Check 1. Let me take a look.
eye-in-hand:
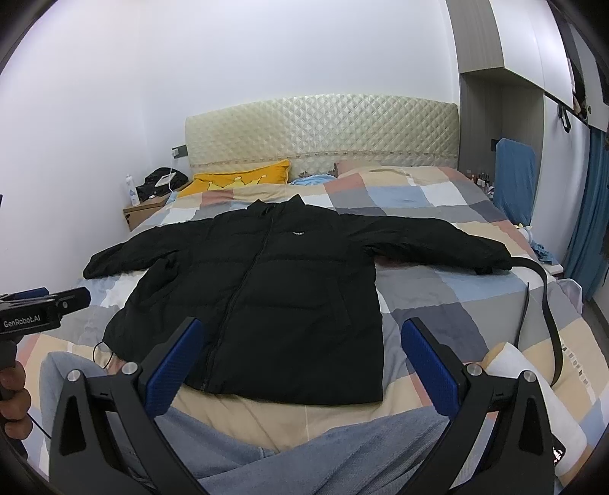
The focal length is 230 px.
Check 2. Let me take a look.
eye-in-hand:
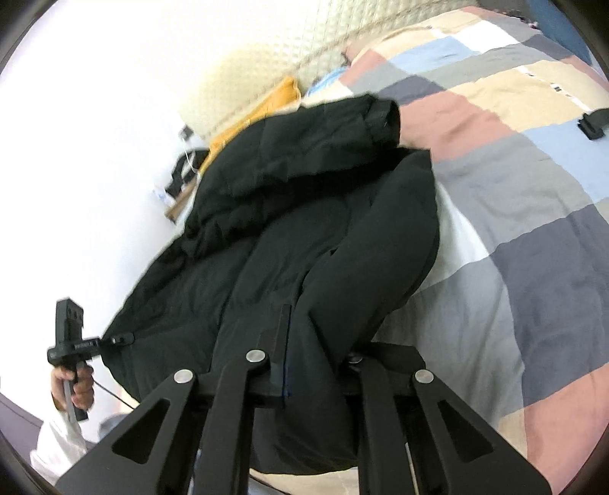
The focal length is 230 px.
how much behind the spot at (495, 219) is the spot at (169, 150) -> 128.0 cm
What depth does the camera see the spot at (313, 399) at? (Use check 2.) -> 6.8 cm
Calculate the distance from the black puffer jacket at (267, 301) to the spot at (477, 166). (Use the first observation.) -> 158.0 cm
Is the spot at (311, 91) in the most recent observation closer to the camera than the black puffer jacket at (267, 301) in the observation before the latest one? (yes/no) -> no
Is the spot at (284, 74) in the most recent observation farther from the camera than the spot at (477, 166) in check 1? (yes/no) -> no
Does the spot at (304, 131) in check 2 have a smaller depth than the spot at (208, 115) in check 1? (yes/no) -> yes
